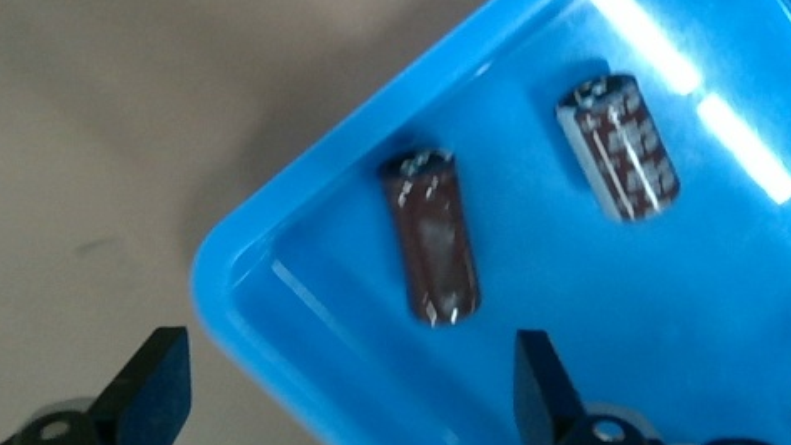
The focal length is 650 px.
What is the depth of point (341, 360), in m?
0.27
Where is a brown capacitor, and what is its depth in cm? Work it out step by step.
Pixel: (422, 186)
Edge pixels: (413, 152), (450, 324)
Apparent size = sqrt((450 - 413)^2 + (324 - 152)^2) = 176 px
True size: about 6.5 cm
Depth = focal length * true size / apparent size = 650 * 6.5 / 176 = 24.0 cm
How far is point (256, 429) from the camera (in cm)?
29.1
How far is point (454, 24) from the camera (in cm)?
23.5
